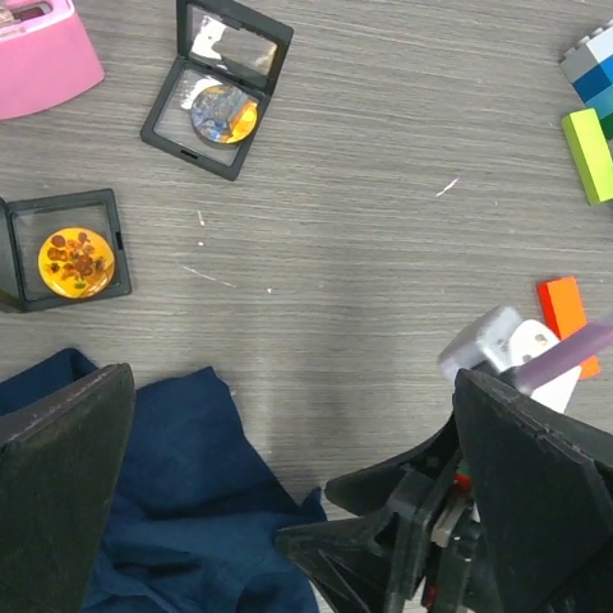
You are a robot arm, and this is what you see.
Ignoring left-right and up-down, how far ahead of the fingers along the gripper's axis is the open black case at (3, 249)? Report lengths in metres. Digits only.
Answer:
0.155
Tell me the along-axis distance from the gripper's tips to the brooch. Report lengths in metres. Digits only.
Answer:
0.157
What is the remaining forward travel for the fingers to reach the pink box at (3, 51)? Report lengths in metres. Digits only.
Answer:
0.222
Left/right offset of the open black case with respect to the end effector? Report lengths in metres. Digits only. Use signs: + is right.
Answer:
-0.174
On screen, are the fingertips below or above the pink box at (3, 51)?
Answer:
below
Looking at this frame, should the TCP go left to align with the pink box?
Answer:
yes
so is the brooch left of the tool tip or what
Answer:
yes
